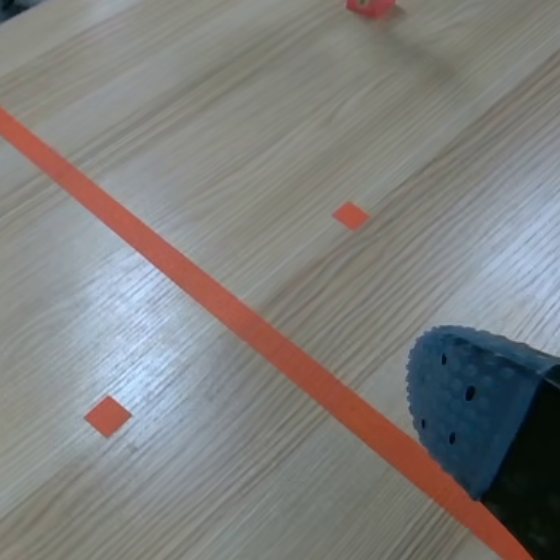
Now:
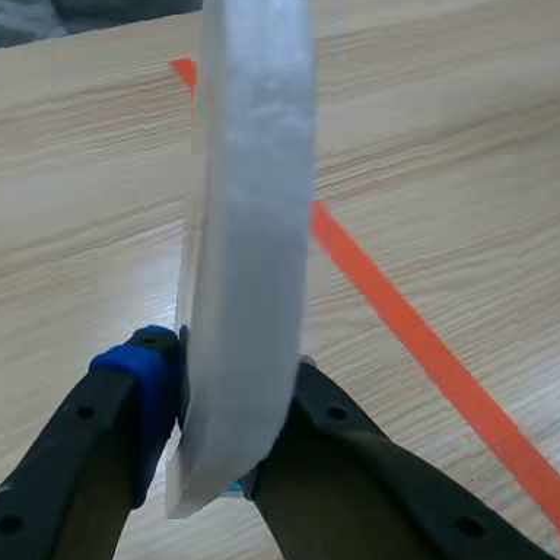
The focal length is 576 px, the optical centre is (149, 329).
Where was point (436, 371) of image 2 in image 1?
[189, 285]
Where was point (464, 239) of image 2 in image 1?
[206, 175]
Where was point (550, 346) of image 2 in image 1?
[273, 240]
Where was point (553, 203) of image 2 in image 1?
[275, 123]
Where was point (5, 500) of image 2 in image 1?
on the gripper
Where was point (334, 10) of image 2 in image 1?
[91, 2]
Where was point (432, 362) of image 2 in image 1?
[185, 280]
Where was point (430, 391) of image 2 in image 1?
[185, 302]
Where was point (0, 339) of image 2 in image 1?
out of view
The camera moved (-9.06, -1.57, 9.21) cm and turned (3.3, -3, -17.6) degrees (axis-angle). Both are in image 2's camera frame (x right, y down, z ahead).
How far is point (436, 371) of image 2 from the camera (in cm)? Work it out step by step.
In image 1: (189, 285)
Lens distortion: small
Without the rotation = (189, 285) rotated by (-3.3, 3, 17.6) degrees = (225, 336)
Shift in x = 225 - 436 = -211 px
Pixels from centre = 225 - 149 = 76 px
Depth = (focal length × move right - pixels from centre × move ahead) / shift = (576 × (-9.06) - 76 × 9.21) / (-211) = (-5218.56 - 699.96) / (-211) = -5918.52 / (-211) = 28.0 cm
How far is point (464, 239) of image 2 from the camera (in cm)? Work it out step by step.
In image 1: (206, 175)
Lens distortion: small
Without the rotation = (206, 175) rotated by (-3.3, 3, 17.6) degrees = (274, 237)
Shift in x = 274 - 464 = -190 px
Pixels from centre = 274 - 149 = 125 px
Depth = (focal length × move right - pixels from centre × move ahead) / shift = (576 × (-9.06) - 125 × 9.21) / (-190) = (-5218.56 - 1151.25) / (-190) = -6369.81 / (-190) = 33.5 cm
